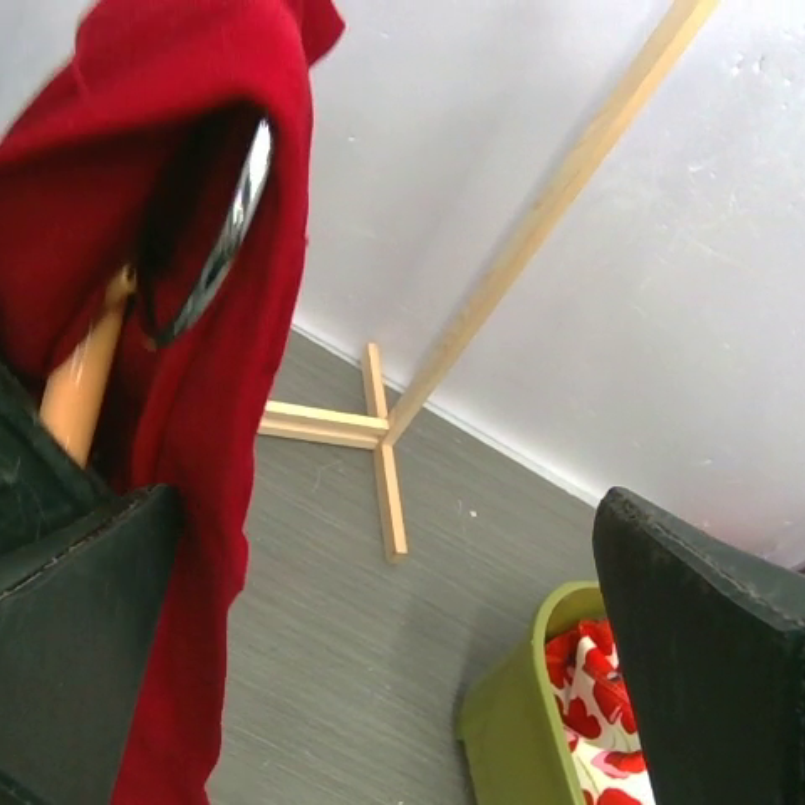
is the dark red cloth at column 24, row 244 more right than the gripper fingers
No.
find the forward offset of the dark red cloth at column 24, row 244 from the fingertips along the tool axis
0.012 metres.
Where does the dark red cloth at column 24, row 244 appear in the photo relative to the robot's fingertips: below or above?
Above.
